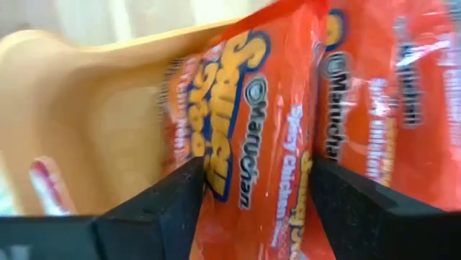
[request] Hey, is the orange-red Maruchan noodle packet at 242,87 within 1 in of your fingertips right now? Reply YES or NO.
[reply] NO
